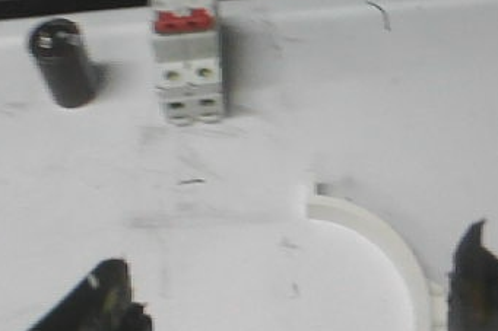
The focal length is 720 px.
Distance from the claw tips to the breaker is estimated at two hundred ninety-one millimetres.
